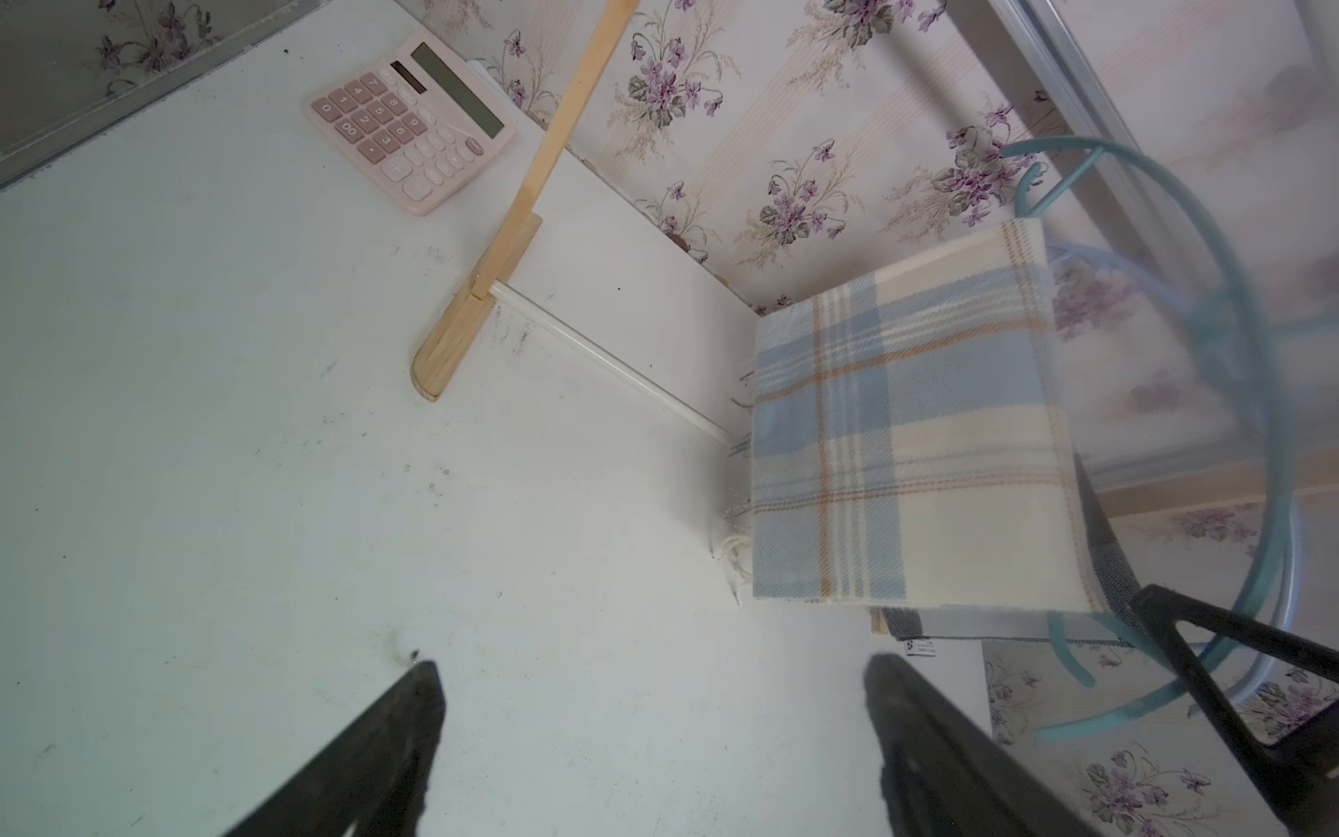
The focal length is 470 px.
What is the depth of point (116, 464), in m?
0.265
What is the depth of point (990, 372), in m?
0.306
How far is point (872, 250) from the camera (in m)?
0.608
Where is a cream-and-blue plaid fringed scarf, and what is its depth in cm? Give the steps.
Pixel: (918, 495)
Opposite edges: (874, 272), (931, 606)
Apparent span = sqrt((931 - 874)**2 + (606 - 272)**2) = 339 px
Actual span ~ 24.2 cm
Depth = focal length * actual span / apparent span = 470 * 24.2 / 339 = 33.6 cm
